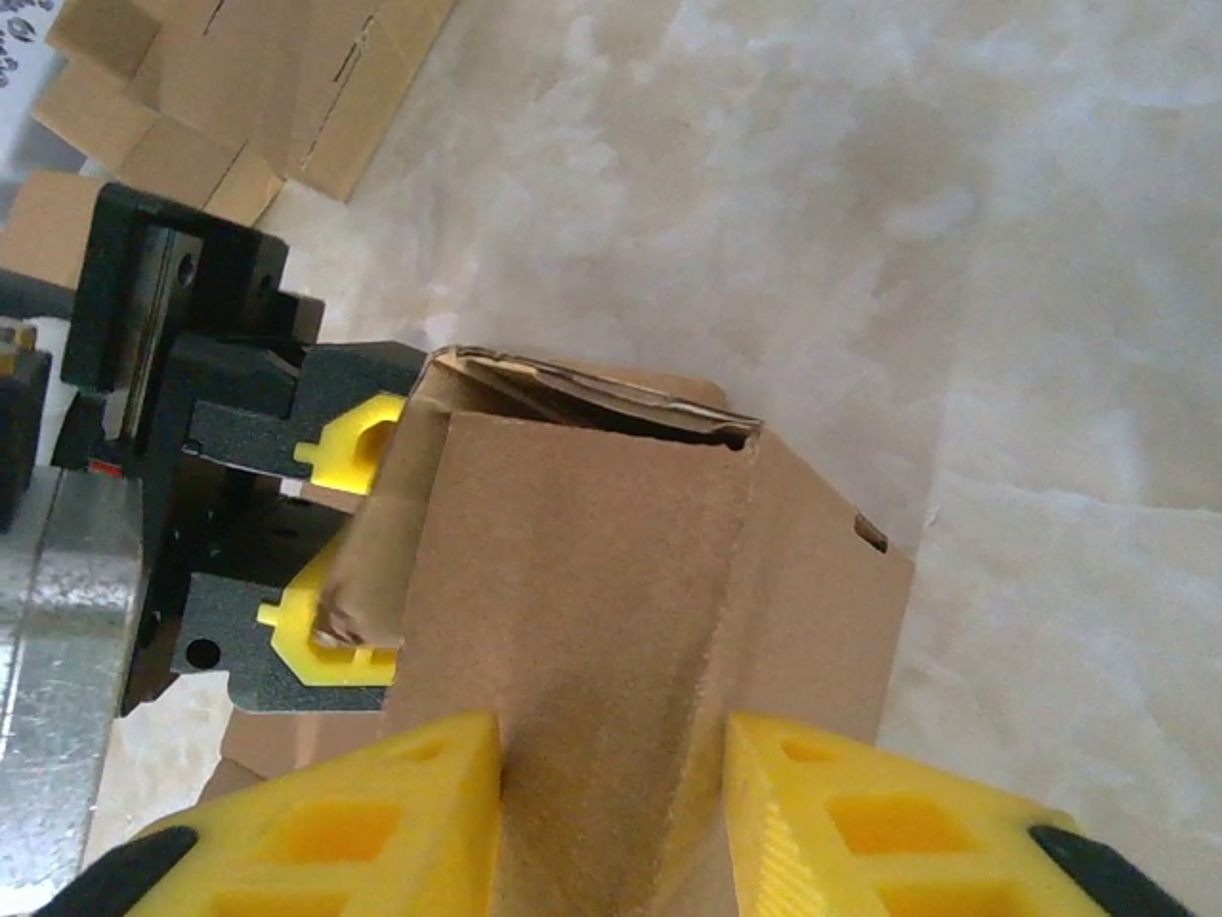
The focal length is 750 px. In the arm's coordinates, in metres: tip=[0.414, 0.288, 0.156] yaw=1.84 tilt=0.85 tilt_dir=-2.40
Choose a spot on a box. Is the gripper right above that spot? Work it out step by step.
Box: at (631, 554)
Where the gripper would land: (616, 750)
Gap right in the image ≈ 0.006 m
Gap up in the image ≈ 0.023 m
Image right, in the arm's axes = (cos(yaw), sin(yaw)) = (cos(1.84), sin(1.84)) = (-0.266, 0.964)
Image up, in the arm's axes = (-sin(yaw), cos(yaw)) = (-0.964, -0.266)
Move = gap right · image right + gap up · image up = 0.006 · (-0.266, 0.964) + 0.023 · (-0.964, -0.266) = (-0.024, 0.000) m
Goal = tip + move = (0.414, 0.288) + (-0.024, 0.000) = (0.390, 0.288) m
Distance to move = √((-0.024)² + 0.000²) = 0.024 m
Lined up (within 0.02 m)? 0.024 ≥ 0.02, so no
